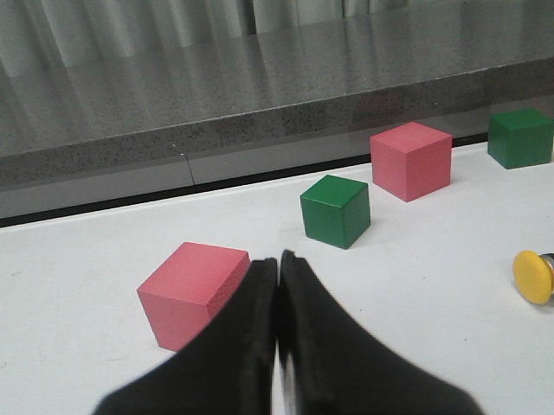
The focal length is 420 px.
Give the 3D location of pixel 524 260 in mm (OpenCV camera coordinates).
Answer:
(179, 53, 311)

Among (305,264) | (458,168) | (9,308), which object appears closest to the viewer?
(305,264)

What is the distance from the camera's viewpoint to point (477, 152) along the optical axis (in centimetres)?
53.0

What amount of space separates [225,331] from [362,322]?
0.872 ft

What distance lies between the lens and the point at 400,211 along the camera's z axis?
446 millimetres

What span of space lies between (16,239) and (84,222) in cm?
8.2

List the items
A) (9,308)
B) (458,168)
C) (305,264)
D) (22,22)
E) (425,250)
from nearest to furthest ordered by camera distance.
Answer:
(305,264)
(425,250)
(9,308)
(458,168)
(22,22)

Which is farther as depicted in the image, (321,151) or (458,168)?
(321,151)

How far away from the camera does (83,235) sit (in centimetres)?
51.0

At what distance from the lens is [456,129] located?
0.535m

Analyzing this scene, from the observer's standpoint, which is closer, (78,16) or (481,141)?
(481,141)

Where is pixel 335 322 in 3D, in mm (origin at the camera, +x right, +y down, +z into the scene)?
(11, 26, 82)

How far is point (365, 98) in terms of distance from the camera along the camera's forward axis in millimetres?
510

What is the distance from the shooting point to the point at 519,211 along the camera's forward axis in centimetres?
41.4

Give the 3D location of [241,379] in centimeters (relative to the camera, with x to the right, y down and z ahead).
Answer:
(-0.5, 2.8, 6.3)

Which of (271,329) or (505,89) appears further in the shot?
(505,89)

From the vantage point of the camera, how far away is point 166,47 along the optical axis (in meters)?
1.140

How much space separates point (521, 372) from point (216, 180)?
0.395 meters

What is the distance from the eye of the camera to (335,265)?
386 mm

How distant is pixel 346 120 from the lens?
52.2 cm

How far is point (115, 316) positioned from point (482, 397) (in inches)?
11.45

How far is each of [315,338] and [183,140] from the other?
46.8cm

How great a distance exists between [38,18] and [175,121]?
80.9cm
